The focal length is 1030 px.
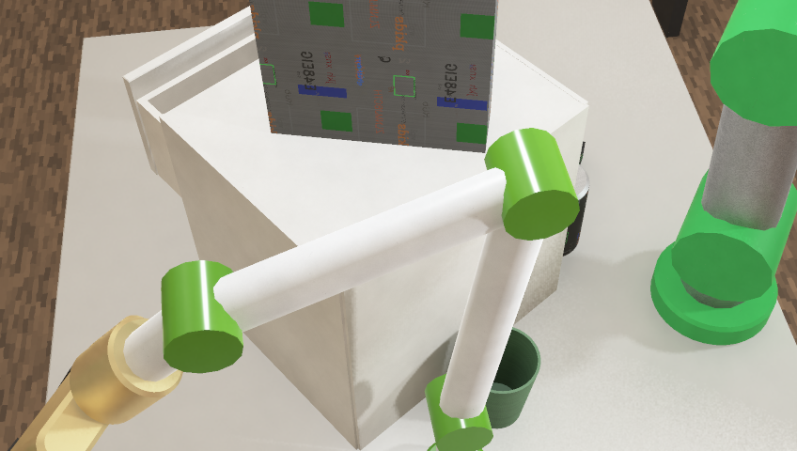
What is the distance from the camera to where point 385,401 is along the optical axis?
1069 millimetres

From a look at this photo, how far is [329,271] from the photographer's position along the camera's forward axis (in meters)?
0.694

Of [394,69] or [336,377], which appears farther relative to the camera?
[336,377]

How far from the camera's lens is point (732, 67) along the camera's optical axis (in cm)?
89.2

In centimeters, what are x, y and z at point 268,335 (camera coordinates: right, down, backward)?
(-14.1, 12.0, -111.9)

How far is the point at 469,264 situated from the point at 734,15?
0.334 meters

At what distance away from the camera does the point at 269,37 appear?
87.6 centimetres

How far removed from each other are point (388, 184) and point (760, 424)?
1.657 ft

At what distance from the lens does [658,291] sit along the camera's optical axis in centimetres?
118.3

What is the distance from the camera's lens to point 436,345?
107.3cm

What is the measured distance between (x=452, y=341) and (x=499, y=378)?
0.264 ft

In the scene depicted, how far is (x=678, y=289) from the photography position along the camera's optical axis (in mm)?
1179

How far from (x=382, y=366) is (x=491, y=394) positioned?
11.5 cm

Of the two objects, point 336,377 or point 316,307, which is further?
point 336,377

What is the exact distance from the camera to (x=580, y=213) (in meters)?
1.201

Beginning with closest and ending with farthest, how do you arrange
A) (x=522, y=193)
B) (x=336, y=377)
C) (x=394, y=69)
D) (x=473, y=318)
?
(x=522, y=193) < (x=473, y=318) < (x=394, y=69) < (x=336, y=377)

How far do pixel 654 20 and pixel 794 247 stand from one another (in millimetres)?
813

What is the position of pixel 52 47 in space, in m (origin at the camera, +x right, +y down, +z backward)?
(-0.855, -0.439, -2.544)

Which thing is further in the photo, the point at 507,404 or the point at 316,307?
the point at 507,404

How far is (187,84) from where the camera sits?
107.7 centimetres

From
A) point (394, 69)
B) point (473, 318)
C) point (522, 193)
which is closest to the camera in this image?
point (522, 193)

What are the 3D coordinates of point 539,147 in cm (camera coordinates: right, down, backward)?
(9.7, -5.4, -70.5)

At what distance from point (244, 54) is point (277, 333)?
0.989ft
